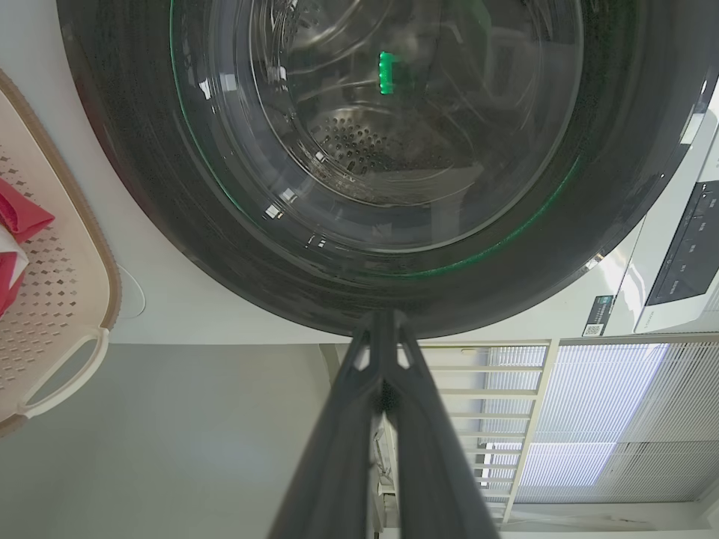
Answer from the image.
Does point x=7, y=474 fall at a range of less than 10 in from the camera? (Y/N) N
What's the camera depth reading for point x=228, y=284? 16.2 in
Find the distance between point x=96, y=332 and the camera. 17.0 in
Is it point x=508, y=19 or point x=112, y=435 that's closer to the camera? point x=508, y=19
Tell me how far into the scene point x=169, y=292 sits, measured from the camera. 18.4 in
